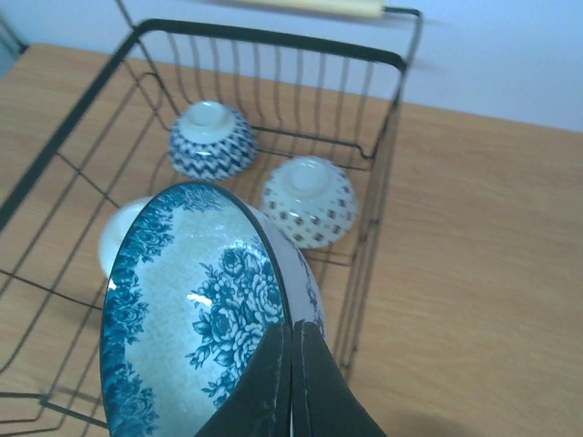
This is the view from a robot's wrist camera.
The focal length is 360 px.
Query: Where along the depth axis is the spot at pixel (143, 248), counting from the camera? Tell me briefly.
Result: 6.6 inches from the camera.
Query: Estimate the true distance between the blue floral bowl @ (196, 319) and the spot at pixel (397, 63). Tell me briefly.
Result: 12.5 inches
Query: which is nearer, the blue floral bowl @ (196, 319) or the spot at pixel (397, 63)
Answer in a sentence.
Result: The closer one is the blue floral bowl @ (196, 319).
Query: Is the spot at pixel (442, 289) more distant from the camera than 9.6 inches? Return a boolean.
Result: True
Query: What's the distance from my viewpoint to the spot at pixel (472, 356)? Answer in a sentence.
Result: It's roughly 14.5 inches from the lens.
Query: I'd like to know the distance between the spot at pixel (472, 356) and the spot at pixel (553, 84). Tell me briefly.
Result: Best guess: 13.7 inches.
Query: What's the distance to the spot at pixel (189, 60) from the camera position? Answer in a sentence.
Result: I'd estimate 23.1 inches.
